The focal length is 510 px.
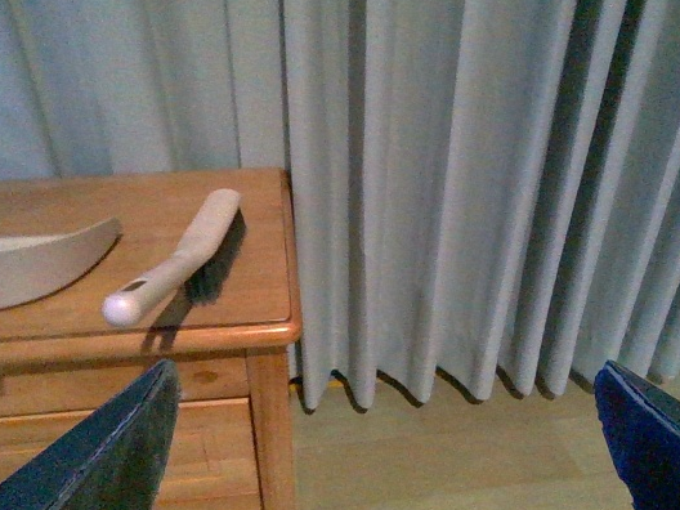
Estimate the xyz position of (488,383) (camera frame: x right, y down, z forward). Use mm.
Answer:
(308, 265, 1054)

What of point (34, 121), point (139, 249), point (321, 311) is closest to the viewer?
point (139, 249)

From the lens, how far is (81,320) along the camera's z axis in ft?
1.50

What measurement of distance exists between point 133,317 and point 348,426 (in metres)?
0.74

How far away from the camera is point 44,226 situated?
617mm

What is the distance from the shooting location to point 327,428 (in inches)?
40.58

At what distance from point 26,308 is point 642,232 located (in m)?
0.93

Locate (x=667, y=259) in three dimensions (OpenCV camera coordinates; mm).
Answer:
(612, 8, 949)

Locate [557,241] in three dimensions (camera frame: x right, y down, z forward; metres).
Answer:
(0.374, -0.023, 0.881)

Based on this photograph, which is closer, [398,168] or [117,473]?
[117,473]

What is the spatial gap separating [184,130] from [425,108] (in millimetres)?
372

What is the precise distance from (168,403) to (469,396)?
108.8 centimetres

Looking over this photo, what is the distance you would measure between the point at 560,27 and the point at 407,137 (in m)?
0.26

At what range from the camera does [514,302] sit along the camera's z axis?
1.01 meters

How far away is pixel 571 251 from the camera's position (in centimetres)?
93.4

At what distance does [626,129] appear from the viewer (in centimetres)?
79.7

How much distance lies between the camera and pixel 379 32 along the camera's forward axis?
0.69 m

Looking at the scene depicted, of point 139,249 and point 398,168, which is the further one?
point 398,168

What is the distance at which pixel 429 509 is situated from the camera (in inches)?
33.87

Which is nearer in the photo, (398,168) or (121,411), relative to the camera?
(121,411)

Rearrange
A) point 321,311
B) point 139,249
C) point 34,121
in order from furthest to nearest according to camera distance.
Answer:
point 321,311 → point 34,121 → point 139,249

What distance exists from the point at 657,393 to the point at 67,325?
0.47 meters

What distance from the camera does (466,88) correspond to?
73.6 centimetres
